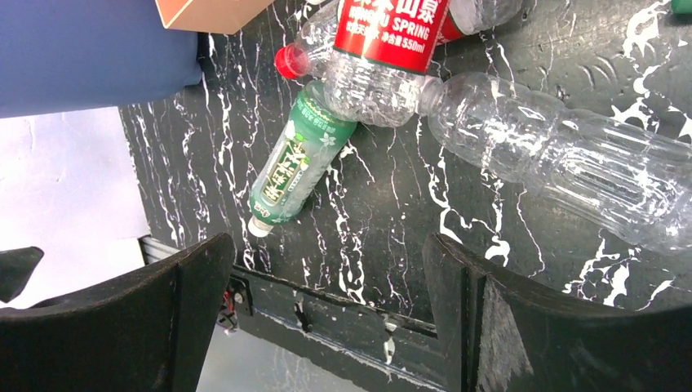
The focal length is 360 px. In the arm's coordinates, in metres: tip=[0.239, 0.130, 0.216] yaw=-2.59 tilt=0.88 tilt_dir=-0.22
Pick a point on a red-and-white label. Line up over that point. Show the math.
Red-and-white label: pixel (388, 32)
Going straight down, the gripper lands at: (489, 163)
Gap right in the picture ≈ -0.025 m
Gap up in the picture ≈ 0.091 m
Picture right, in the arm's axes = (cos(yaw), sin(yaw)) = (cos(-2.59), sin(-2.59)) = (-0.852, -0.524)
Picture up, in the arm's axes = (-sin(yaw), cos(yaw)) = (0.524, -0.852)
Move = gap right * picture right + gap up * picture up = -0.025 * (-0.852, -0.524) + 0.091 * (0.524, -0.852) = (0.069, -0.064) m
Target = tip + move = (0.239, 0.130) + (0.069, -0.064) = (0.308, 0.066) m
Distance to move = sqrt(0.069^2 + (-0.064)^2) = 0.094 m
Lined up to begin with (within 0.02 m)? 0.094 >= 0.02, so no
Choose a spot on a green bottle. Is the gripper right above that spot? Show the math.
Green bottle: pixel (316, 134)
Going straight down, the gripper lands at: (489, 163)
Gap right in the picture ≈ -0.142 m
Gap up in the picture ≈ 0.018 m
Picture right, in the arm's axes = (cos(yaw), sin(yaw)) = (cos(-2.59), sin(-2.59)) = (-0.852, -0.524)
Picture up, in the arm's axes = (-sin(yaw), cos(yaw)) = (0.524, -0.852)
Move = gap right * picture right + gap up * picture up = -0.142 * (-0.852, -0.524) + 0.018 * (0.524, -0.852) = (0.130, 0.059) m
Target = tip + move = (0.239, 0.130) + (0.130, 0.059) = (0.369, 0.189) m
Distance to move = sqrt(0.130^2 + 0.059^2) = 0.143 m
Lined up (within 0.02 m)? 0.143 >= 0.02, so no
